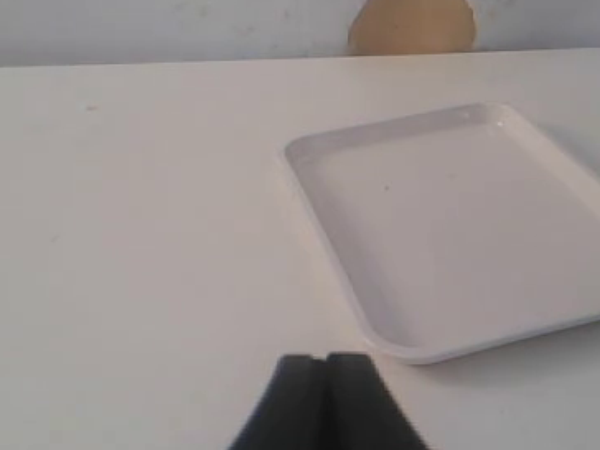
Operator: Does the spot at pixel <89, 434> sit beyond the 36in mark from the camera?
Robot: No.
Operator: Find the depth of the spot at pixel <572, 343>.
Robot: Its depth is about 40.3cm.
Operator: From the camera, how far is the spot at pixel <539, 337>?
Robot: Maybe 40.8cm.
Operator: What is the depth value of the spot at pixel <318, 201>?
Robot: Around 52.8cm.
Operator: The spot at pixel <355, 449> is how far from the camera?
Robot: Estimated at 9.0cm.
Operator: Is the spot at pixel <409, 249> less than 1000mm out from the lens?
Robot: Yes.
